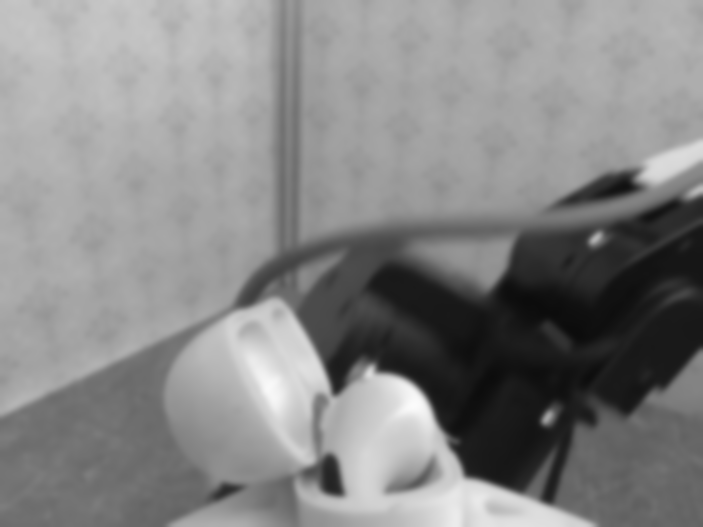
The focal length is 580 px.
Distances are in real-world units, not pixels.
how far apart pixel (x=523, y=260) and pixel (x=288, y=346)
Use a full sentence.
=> Pixel (x=523, y=260) and pixel (x=288, y=346) sit about 0.187 m from each other.
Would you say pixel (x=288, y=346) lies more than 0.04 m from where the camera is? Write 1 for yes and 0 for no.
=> 1
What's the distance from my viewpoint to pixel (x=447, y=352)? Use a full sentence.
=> Looking through the camera, pixel (x=447, y=352) is about 0.214 m away.
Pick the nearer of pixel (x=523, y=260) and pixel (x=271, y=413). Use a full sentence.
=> Comparing pixel (x=523, y=260) and pixel (x=271, y=413), the smaller distance from the camera belongs to pixel (x=271, y=413).
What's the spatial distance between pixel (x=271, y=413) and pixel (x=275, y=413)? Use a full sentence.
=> Between pixel (x=271, y=413) and pixel (x=275, y=413), the distance is 0.004 m.
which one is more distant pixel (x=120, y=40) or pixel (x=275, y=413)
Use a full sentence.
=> Comparing pixel (x=275, y=413) and pixel (x=120, y=40), the more distant object is pixel (x=120, y=40).
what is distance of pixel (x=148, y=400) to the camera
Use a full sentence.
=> The camera's distance to pixel (x=148, y=400) comes out to 0.658 m.
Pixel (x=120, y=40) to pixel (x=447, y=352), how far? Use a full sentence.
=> From pixel (x=120, y=40) to pixel (x=447, y=352) it is 0.627 m.
